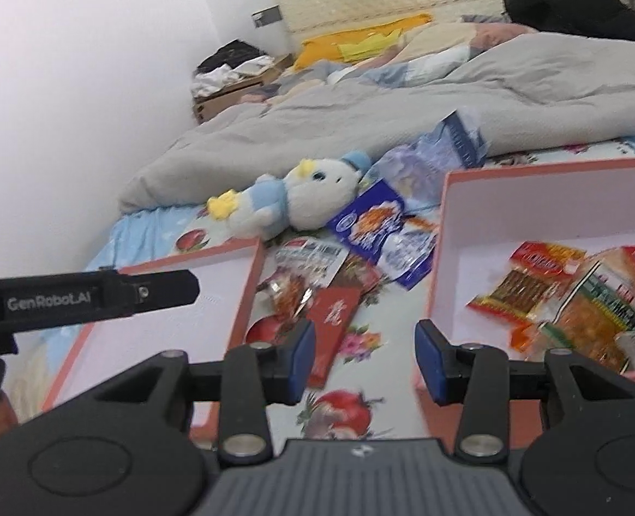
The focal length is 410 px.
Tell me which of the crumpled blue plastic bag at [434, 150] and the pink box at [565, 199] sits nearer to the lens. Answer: The pink box.
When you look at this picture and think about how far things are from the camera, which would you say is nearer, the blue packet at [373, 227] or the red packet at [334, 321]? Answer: The red packet.
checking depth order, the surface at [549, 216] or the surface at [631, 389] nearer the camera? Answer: The surface at [631, 389].
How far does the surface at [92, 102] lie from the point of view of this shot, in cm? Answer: 132.0 centimeters.
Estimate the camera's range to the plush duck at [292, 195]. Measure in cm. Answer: 63.2 centimeters.
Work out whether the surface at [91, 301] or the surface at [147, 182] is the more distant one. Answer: The surface at [147, 182].
